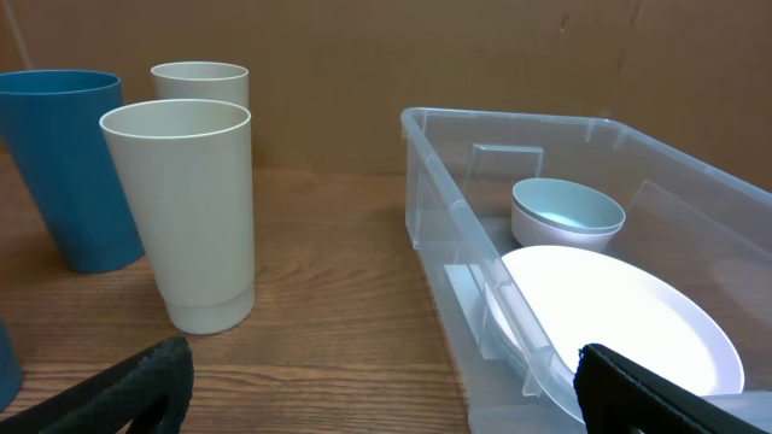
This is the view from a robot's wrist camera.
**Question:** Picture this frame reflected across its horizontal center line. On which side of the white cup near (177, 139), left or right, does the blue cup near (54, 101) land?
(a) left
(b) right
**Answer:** a

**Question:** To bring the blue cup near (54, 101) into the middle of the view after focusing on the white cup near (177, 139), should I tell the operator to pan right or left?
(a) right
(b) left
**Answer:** b

